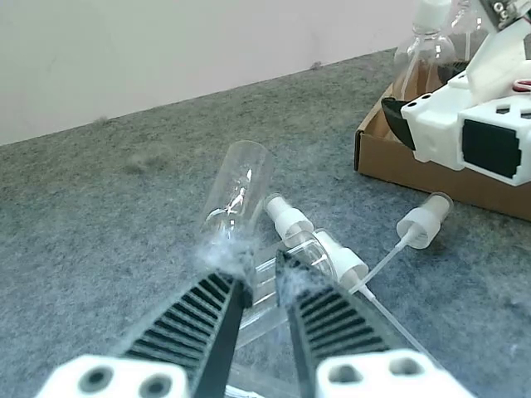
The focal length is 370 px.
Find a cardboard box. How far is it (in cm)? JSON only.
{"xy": [382, 157], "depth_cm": 29.0}
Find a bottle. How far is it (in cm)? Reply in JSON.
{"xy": [426, 51], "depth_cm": 27.6}
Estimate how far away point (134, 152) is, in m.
0.382
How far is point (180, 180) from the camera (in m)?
0.340
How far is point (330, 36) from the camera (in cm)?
46.7
